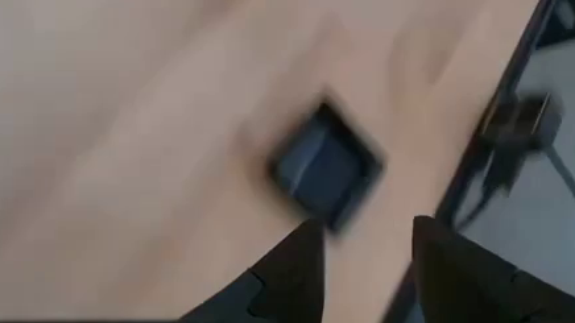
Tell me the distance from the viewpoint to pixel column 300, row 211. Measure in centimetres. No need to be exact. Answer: 25cm.
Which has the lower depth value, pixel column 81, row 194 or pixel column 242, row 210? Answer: Pixel column 81, row 194.
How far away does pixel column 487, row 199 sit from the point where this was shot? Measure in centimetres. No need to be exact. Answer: 30cm.
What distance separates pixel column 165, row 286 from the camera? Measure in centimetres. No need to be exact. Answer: 21cm.
